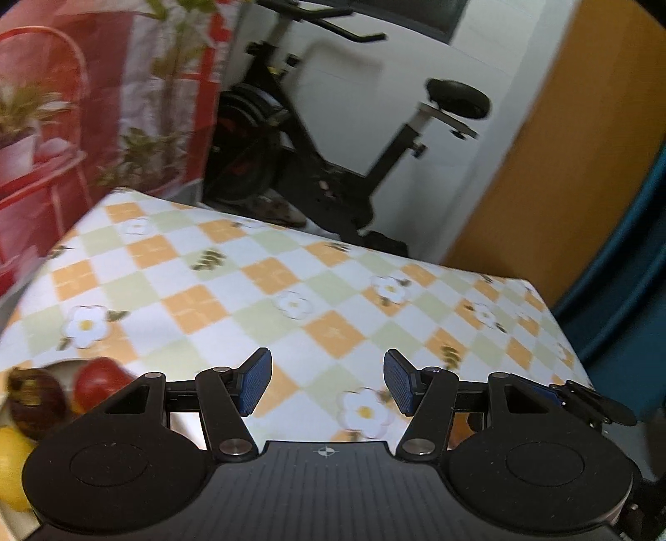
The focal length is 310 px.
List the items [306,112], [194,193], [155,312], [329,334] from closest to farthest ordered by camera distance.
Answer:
[155,312], [329,334], [194,193], [306,112]

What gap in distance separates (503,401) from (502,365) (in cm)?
38.4

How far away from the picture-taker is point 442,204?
3.877 ft

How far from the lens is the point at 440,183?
1.138 m

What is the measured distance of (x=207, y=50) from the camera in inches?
26.87

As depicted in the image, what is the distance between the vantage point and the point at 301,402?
0.883ft

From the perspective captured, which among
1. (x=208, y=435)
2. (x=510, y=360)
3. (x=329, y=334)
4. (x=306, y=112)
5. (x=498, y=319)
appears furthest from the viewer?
(x=306, y=112)

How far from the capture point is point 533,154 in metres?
0.486

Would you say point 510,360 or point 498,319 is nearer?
point 510,360

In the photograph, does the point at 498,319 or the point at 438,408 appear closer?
the point at 438,408

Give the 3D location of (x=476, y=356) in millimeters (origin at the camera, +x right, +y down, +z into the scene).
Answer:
(203, 102, 385)

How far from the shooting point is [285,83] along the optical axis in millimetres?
1127

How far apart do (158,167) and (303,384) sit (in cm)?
84.2

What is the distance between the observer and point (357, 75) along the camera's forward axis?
1.014m

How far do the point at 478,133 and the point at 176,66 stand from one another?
40.94 inches

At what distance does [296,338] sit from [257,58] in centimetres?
99.4

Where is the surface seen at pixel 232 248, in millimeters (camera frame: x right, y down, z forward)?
(-126, -44, 392)

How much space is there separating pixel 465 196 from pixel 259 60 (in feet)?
2.988

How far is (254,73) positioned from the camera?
0.879 metres

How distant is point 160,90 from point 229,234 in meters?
0.604

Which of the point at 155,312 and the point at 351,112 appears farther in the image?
the point at 351,112

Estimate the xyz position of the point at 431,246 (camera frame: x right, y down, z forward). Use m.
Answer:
(0.443, -0.154, 1.285)

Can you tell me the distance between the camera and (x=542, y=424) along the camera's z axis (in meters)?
0.057
